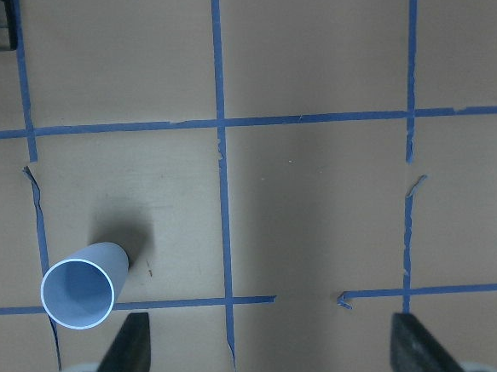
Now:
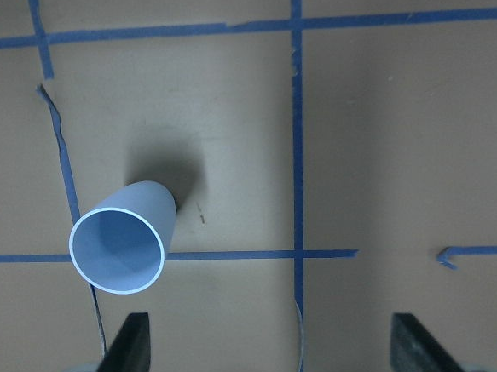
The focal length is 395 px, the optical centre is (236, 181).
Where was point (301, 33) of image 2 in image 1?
[224, 129]
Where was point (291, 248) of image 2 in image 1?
[223, 296]
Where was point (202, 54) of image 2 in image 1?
[152, 145]
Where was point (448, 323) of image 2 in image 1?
[355, 359]
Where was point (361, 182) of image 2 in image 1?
[275, 240]
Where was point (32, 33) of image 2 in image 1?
[23, 128]
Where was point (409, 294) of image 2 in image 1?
[320, 333]
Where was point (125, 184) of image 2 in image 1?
[88, 244]
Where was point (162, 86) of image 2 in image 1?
[121, 167]
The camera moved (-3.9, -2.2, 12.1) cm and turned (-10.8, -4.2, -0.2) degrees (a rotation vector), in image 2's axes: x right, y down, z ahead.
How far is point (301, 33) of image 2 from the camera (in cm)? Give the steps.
In image 1: (224, 129)
Lens distortion: small
Corrected for the turn = (224, 129) rotated by (10.8, 4.2, 0.2) degrees = (253, 50)
Parallax in x = 253 - 301 = -48 px
Pixels from centre = 253 - 236 = 17 px
Depth = (focal length * move right - pixels from centre * move ahead) / parallax = (395 * (-3.9) - 17 * 12.1) / (-48) = (-1540.5 - 205.7) / (-48) = -1746.2 / (-48) = 36.4 cm
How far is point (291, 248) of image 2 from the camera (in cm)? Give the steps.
In image 1: (223, 296)
Lens distortion: small
Corrected for the turn = (223, 296) rotated by (10.8, 4.2, 0.2) degrees = (252, 219)
Parallax in x = 252 - 291 = -39 px
Pixels from centre = 252 - 236 = 16 px
Depth = (focal length * move right - pixels from centre * move ahead) / parallax = (395 * (-3.9) - 16 * 12.1) / (-39) = (-1540.5 - 193.6) / (-39) = -1734.1 / (-39) = 44.5 cm
